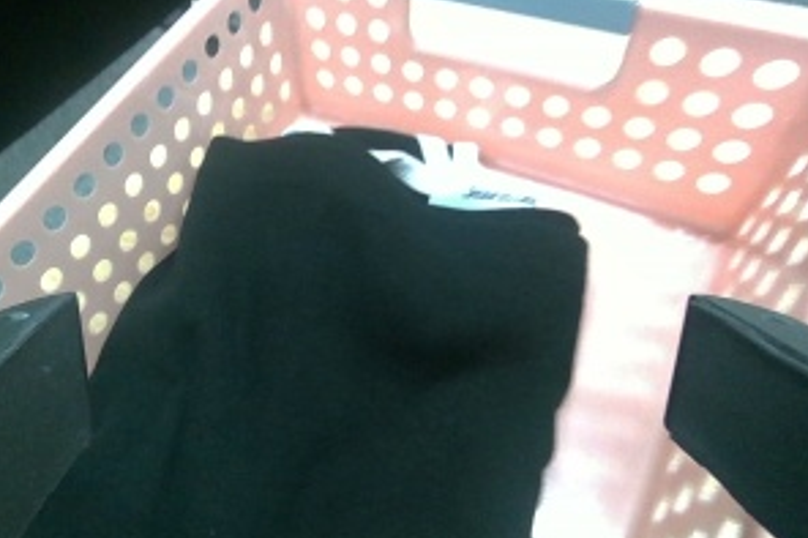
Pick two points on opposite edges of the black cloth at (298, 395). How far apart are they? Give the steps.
True span ≈ 15.7 cm
Endpoints: (106, 350), (549, 455)
Span in pixels = √((549 - 106)² + (455 - 350)²) = 455 px
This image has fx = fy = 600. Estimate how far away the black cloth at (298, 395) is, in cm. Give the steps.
Depth = focal length · true span / span in pixels = 600 · 15.7 / 455 = 20.7 cm
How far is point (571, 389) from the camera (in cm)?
20.3
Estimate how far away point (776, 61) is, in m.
0.175
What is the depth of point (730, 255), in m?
0.210
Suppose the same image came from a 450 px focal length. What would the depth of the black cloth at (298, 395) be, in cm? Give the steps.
Depth = focal length · true span / span in pixels = 450 · 15.7 / 455 = 15.5 cm
